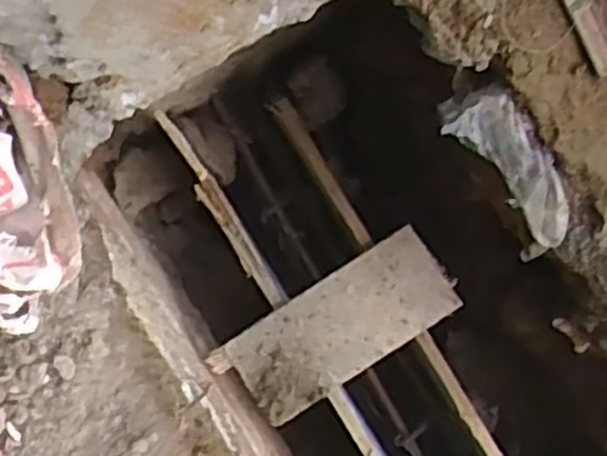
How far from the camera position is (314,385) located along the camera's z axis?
1136 millimetres

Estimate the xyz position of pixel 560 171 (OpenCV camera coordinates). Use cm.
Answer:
(26.5, -5.8, 83.0)

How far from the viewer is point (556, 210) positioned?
831mm

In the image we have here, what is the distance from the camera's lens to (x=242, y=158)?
4.347ft

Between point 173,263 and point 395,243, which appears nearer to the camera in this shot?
point 395,243

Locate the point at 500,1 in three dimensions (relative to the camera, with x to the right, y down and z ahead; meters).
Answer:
(0.191, -0.219, 0.780)

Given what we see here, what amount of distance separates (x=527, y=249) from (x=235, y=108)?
2.021 ft

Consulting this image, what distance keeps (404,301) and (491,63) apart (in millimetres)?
425

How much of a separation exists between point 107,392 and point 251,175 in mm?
615

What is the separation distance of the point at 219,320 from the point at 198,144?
0.364 metres

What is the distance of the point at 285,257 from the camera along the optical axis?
138.3 centimetres

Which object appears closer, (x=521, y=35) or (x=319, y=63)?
(x=521, y=35)

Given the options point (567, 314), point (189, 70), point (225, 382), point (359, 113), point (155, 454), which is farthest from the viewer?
point (359, 113)

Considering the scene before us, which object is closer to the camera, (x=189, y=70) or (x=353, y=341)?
(x=189, y=70)

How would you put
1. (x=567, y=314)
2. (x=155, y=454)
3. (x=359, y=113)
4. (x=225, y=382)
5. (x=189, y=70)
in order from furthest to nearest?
(x=359, y=113) > (x=225, y=382) > (x=567, y=314) > (x=155, y=454) > (x=189, y=70)

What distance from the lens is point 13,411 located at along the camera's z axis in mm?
752

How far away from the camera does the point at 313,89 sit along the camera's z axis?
1.306 m

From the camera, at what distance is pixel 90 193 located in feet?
3.677

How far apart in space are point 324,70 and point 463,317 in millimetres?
485

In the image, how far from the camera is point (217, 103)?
1.320 meters

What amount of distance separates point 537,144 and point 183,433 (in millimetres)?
470

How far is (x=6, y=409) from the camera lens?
0.752 meters

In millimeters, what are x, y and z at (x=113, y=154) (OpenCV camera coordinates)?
(-287, -111, 1218)
